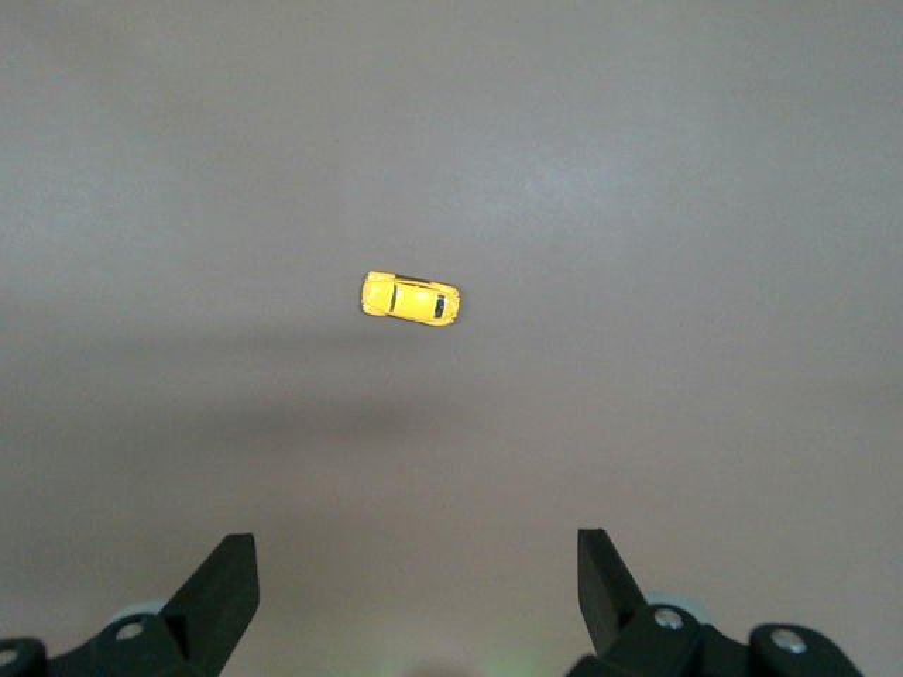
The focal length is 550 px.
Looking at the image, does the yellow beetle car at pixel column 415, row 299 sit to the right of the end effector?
No
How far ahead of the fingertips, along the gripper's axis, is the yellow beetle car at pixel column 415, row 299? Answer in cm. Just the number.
41.9
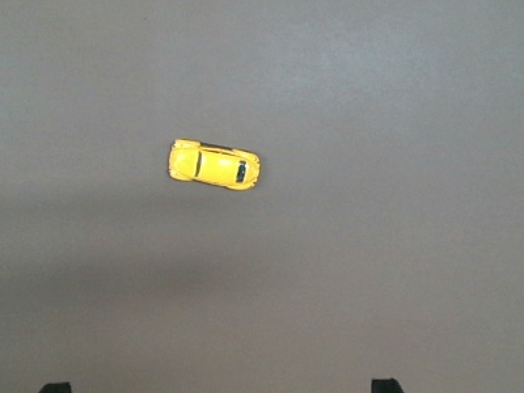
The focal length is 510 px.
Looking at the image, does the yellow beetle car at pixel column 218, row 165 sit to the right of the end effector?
No
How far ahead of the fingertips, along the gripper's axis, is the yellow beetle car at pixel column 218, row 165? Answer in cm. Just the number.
41.9
